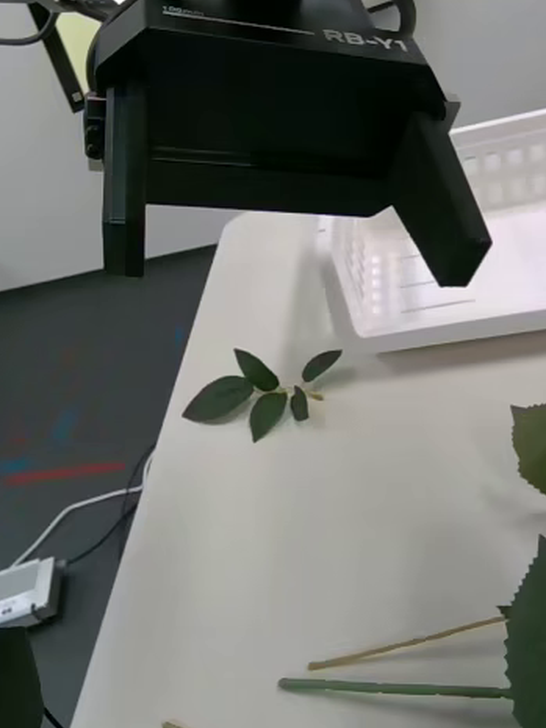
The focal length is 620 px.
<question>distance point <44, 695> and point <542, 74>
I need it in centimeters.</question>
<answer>Approximately 229.0 cm.</answer>
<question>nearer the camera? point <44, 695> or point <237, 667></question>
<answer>Point <237, 667>.</answer>
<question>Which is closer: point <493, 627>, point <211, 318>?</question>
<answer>Point <493, 627>.</answer>
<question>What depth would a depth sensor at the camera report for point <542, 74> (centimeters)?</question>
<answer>Approximately 203.6 cm.</answer>
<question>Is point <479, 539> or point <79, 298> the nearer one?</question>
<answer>Point <479, 539>.</answer>
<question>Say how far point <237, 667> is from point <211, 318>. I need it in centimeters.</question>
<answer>Approximately 42.0 cm.</answer>
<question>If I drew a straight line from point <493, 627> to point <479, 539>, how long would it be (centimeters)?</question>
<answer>Approximately 6.1 cm.</answer>
